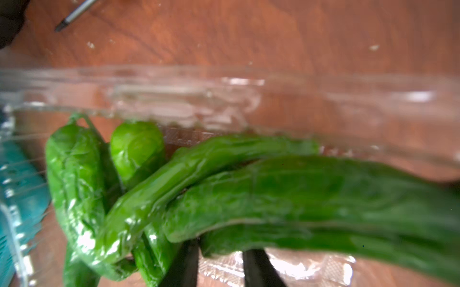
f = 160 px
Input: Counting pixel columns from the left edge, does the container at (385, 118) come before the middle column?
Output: no
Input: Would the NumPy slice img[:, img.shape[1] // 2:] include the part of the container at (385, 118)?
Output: yes
